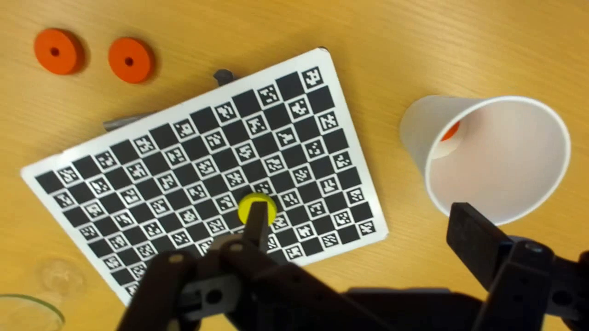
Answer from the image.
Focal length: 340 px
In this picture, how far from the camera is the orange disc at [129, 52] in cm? approximately 28.1 cm
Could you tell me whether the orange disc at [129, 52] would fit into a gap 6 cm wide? yes
